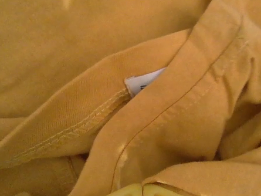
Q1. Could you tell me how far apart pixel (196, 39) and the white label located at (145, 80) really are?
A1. 1.2 inches

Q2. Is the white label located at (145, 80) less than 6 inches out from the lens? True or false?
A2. True

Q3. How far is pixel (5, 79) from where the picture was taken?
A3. 3.4 inches

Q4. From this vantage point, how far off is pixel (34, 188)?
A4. 3.5 inches

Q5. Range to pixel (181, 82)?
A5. 4.1 inches

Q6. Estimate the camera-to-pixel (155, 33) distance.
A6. 4.7 inches

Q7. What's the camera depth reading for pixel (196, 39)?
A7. 4.0 inches

